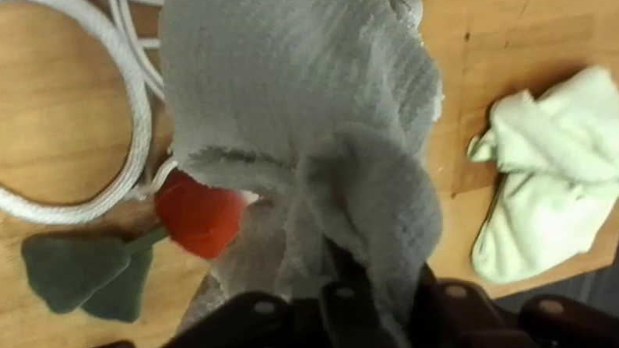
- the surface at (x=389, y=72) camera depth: 6.4 inches.
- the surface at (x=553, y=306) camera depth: 4.9 inches.
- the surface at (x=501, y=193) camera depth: 23.3 inches.
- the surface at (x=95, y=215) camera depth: 16.9 inches.
